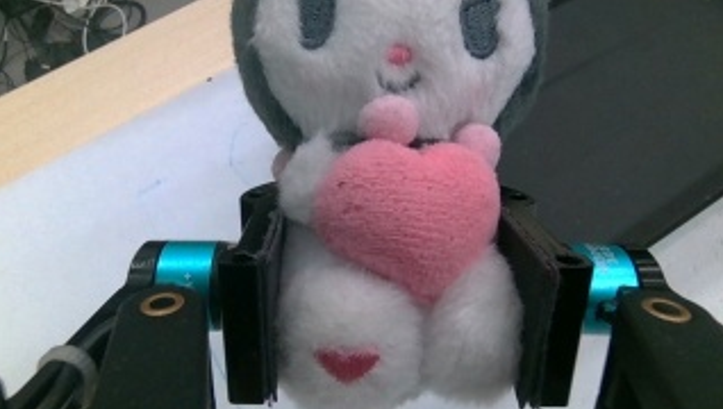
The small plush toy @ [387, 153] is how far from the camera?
Approx. 7.0 cm
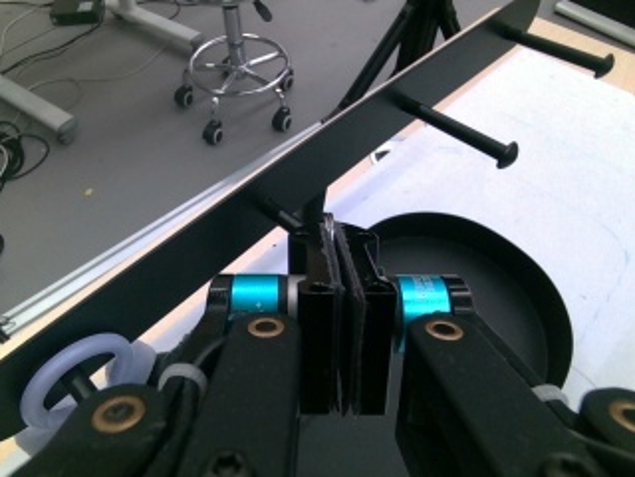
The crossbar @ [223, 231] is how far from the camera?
Approx. 11.6 cm
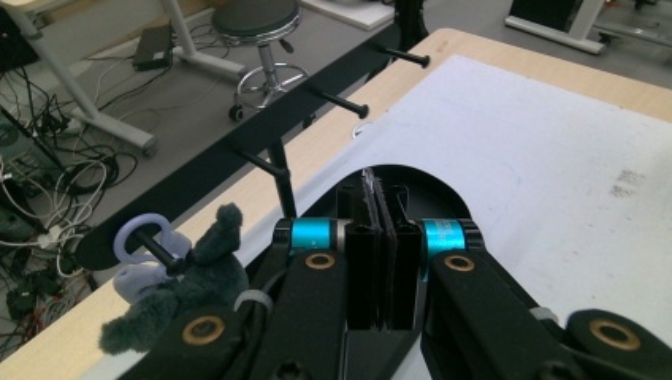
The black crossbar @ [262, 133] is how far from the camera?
Approx. 20.2 cm
